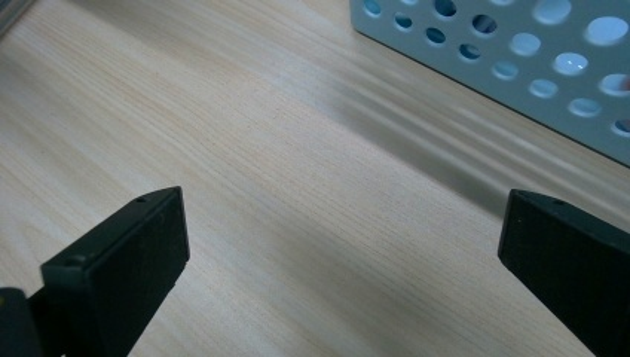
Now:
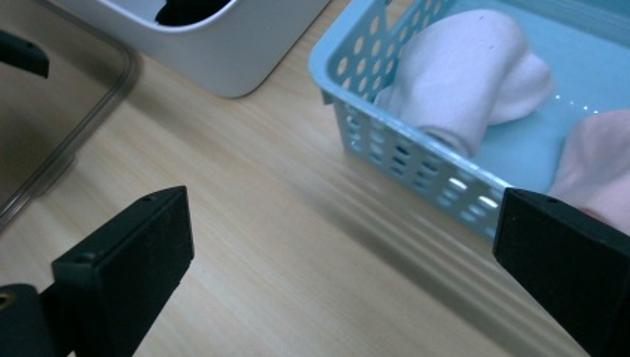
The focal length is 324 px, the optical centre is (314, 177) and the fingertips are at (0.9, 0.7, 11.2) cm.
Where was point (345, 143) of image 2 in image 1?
[354, 20]
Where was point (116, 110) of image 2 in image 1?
[38, 3]
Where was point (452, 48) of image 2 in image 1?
out of view
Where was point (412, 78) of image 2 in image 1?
out of view
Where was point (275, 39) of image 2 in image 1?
out of view
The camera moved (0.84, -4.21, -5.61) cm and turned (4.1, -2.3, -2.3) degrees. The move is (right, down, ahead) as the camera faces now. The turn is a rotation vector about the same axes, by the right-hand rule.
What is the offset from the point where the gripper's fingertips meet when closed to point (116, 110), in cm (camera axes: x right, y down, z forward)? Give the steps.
Same point in image 1: (38, 3)
Lens distortion: small
Corrected for the turn = (38, 3) rotated by (-4.1, 2.3, 2.3) degrees = (75, 27)
Disparity in y = 27 - 110 = -83 px
Pixels from centre = 27 - 177 = -150 px
Depth = (focal length × move down - pixels from centre × move ahead) / disparity = (324 × (-4.21) - (-150) × (-5.61)) / (-83) = (-1364.04 - 841.5) / (-83) = -2205.54 / (-83) = 26.6 cm
Right of the camera = (x - centre x) × depth / focal length = (116 - 314) × 26.6 / 324 = -16.3 cm
Down from the camera = (y - centre y) × depth / focal length = (110 - 177) × 26.6 / 324 = -5.5 cm
Offset = (right, down, depth) - fingertips = (-16.3, -5.5, 26.6) - (0.9, 0.7, 11.2) = (-17.2, -6.2, 15.4) cm
Between the fingers? no
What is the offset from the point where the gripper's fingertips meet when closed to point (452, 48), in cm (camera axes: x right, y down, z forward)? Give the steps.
Same point in image 1: out of view, so can't triangulate
Estimated depth ≈ 16.5 cm
Right of the camera = (x - centre x) × depth / focal length = (452 - 314) × 16.5 / 324 = 7.0 cm
Down from the camera = (y - centre y) × depth / focal length = (48 - 177) × 16.5 / 324 = -6.6 cm
Offset = (right, down, depth) - fingertips = (7.0, -6.6, 16.5) - (0.9, 0.7, 11.2) = (6.1, -7.3, 5.3) cm
Between the fingers? no
